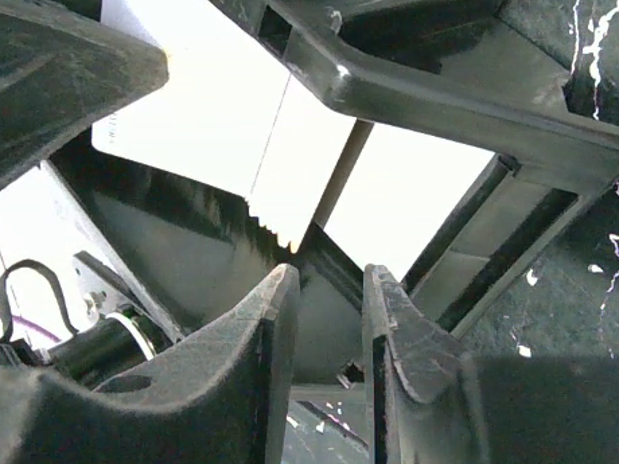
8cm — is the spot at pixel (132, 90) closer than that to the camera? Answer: No
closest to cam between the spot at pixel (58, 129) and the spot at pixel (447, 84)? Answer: Between the spot at pixel (58, 129) and the spot at pixel (447, 84), the one that comes first in depth is the spot at pixel (447, 84).
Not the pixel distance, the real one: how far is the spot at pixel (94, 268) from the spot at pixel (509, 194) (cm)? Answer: Measured in 3D, the distance from the spot at pixel (94, 268) to the spot at pixel (509, 194) is 39.1cm.
